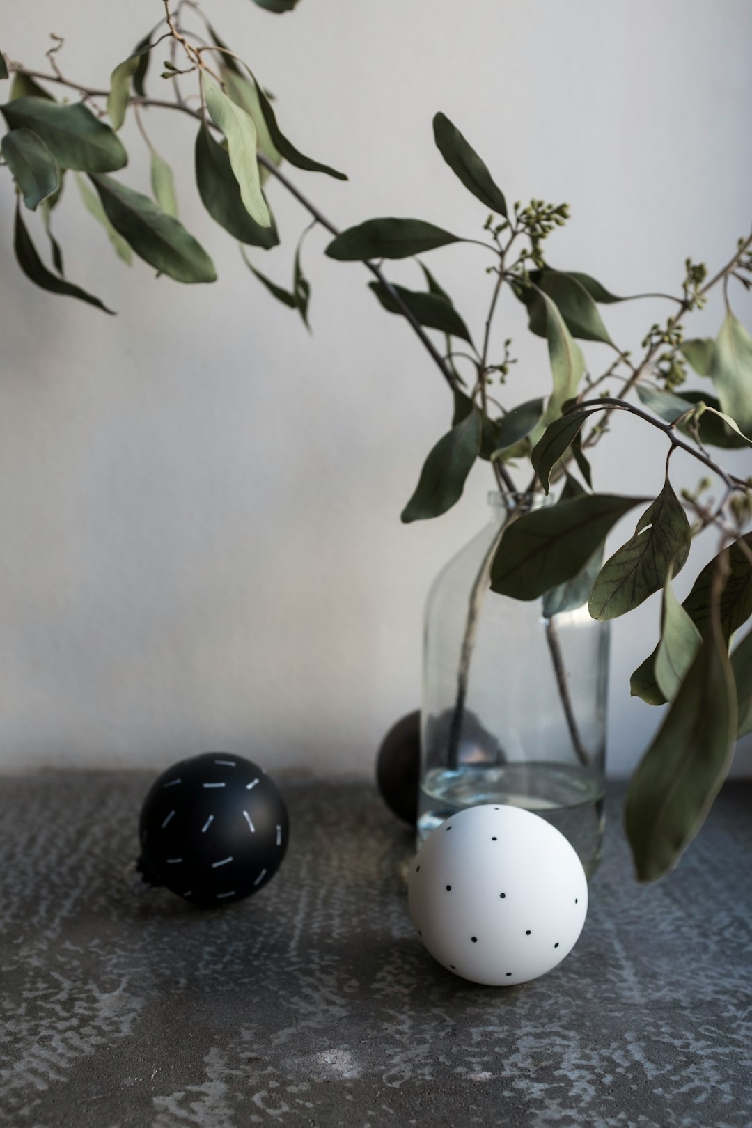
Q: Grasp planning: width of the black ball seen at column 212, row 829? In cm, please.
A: 7.6 cm
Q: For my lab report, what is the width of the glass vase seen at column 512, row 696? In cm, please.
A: 10.2 cm
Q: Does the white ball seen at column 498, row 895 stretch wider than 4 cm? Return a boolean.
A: true
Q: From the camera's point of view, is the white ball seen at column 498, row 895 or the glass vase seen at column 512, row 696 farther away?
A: the glass vase
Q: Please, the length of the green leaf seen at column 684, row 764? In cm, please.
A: 9.2 cm
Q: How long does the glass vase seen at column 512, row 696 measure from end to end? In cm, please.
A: 21.3 cm
